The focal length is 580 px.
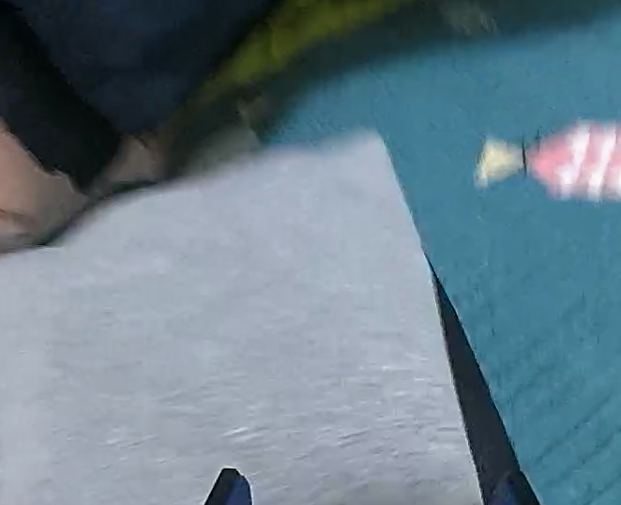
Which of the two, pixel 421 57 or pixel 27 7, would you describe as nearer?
pixel 27 7

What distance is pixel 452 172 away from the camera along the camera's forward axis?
15.44 inches

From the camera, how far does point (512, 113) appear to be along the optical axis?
0.41m

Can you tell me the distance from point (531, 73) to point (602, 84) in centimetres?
5.9

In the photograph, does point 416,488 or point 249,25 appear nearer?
point 416,488

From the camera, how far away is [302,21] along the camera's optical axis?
520 millimetres

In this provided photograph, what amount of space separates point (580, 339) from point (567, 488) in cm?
8.5

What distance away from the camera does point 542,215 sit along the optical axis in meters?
0.35

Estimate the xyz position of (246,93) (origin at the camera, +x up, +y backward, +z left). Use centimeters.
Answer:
(15.0, -53.1, 6.2)

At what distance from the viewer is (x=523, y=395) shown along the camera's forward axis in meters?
0.29

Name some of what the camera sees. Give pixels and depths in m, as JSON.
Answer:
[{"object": "yellow-green strip", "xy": [358, 1], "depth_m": 0.534}]

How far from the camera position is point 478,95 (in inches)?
17.02

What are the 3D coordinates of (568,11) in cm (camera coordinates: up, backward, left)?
(23.1, -46.6, -22.9)

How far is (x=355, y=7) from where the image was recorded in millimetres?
536

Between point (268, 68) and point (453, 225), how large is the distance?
26.2 cm

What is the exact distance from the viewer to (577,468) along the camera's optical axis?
0.25m

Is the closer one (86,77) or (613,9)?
(86,77)

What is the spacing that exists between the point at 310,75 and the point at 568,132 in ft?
0.78
